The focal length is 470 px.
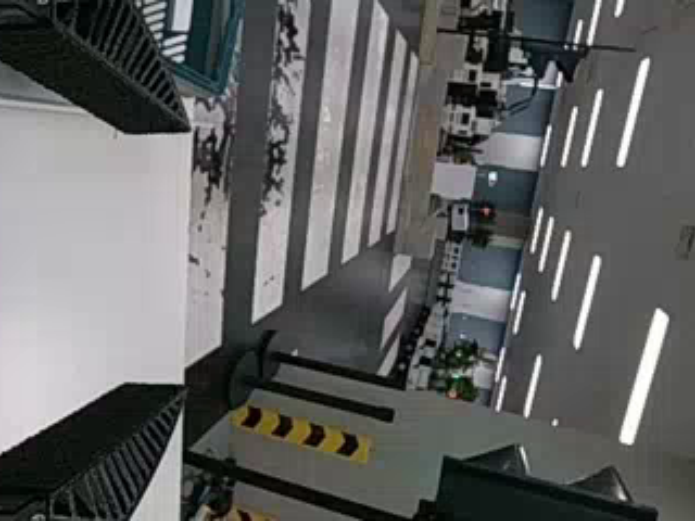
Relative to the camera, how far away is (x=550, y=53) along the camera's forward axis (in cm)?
564.9

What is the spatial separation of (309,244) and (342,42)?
1.41 metres

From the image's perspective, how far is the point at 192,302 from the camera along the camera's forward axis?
6.857 ft

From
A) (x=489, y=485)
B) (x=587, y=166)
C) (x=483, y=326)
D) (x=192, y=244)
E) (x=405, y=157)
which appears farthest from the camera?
(x=483, y=326)

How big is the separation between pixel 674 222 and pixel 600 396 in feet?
6.56

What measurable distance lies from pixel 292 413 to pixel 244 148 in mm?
1488

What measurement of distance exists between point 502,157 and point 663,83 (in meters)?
6.98

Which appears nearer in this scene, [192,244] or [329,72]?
[192,244]

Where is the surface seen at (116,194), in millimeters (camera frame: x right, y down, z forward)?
(-260, -75, 534)

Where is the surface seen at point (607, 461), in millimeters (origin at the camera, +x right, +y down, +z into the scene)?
(1458, 1131, 2595)

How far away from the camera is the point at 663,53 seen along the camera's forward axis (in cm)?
489.5

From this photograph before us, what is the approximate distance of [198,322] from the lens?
7.116 feet

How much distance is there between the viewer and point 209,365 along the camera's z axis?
233.1 cm

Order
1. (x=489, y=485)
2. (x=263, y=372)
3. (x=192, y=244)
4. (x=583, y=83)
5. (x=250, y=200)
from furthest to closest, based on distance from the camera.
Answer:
1. (x=583, y=83)
2. (x=263, y=372)
3. (x=250, y=200)
4. (x=192, y=244)
5. (x=489, y=485)

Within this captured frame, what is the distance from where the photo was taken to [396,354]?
915.6 centimetres

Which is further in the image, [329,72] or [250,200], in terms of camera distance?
[329,72]

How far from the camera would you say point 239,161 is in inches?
88.77

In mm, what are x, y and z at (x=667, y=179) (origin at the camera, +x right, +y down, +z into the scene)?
(2901, -739, 4158)

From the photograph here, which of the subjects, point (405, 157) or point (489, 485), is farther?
point (405, 157)

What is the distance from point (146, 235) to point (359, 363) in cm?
550.1

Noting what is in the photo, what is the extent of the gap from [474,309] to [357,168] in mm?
8860

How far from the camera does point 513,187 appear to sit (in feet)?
38.32

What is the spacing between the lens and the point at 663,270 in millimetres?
3887
